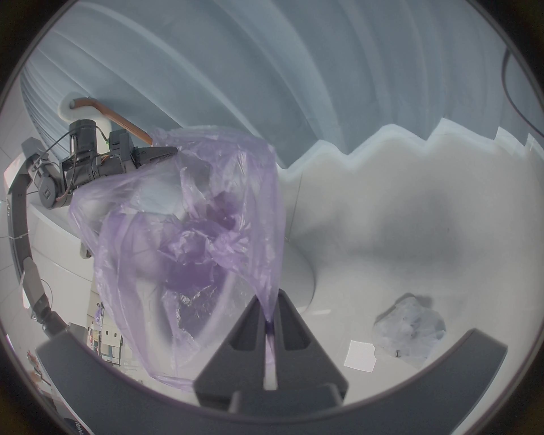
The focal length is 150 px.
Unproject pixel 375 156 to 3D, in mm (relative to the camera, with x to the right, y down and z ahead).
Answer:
(260, -155, 303)

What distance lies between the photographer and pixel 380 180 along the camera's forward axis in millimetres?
278

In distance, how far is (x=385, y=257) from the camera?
0.710 ft

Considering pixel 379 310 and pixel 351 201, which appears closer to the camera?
pixel 379 310

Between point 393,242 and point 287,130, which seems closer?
point 393,242

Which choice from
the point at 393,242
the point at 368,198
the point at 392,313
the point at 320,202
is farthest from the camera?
the point at 320,202

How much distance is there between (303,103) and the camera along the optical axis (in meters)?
0.318

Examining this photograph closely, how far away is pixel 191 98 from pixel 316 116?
359mm

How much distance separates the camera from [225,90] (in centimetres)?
25.5

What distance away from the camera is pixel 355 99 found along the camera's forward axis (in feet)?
0.741

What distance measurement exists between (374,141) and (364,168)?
96mm

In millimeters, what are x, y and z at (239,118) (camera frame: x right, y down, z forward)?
(-82, -255, 327)

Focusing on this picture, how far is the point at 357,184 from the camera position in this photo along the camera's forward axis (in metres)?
0.313

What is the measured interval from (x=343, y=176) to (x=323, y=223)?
13.4 cm

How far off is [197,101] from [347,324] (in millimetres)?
643

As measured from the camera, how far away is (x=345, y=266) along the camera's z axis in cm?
25.8

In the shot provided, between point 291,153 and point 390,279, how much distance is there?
0.396 m

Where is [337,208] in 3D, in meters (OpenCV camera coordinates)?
(0.154, -0.021, 0.321)

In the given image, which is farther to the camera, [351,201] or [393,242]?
[351,201]

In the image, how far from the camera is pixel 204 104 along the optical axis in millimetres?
341

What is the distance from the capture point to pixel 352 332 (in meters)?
0.191

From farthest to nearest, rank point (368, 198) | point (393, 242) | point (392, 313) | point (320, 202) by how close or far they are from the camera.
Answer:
point (320, 202), point (368, 198), point (393, 242), point (392, 313)

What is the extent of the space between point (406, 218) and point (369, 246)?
3.55 inches
